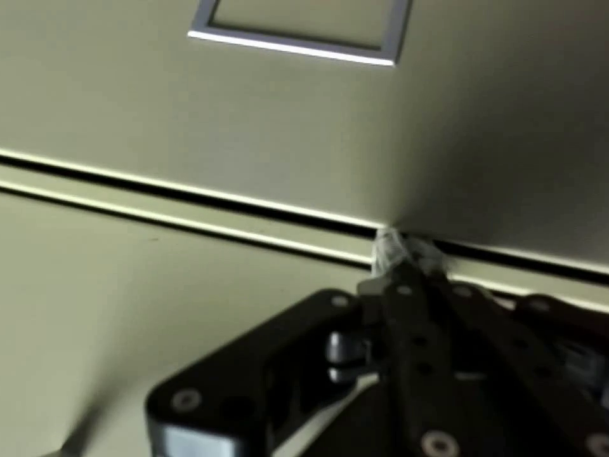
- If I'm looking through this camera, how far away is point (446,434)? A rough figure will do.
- 7 cm
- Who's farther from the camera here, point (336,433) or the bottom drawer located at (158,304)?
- the bottom drawer located at (158,304)
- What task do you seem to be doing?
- Opening or closing a drawer
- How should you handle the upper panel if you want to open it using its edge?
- Hook your fingertips securely behind its lower edge and pull slowly and straight outward.
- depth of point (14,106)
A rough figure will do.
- 21 cm
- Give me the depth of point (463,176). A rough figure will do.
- 17 cm
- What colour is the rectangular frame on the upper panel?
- Silver grey
